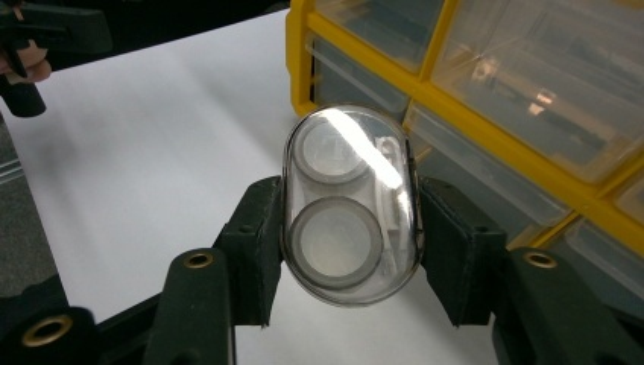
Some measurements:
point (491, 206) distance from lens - 23.3 centimeters
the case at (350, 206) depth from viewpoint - 9.0 centimeters
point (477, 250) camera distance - 7.0 centimeters
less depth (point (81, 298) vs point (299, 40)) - point (81, 298)
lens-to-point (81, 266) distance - 25.2 centimeters
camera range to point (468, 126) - 20.6 centimeters
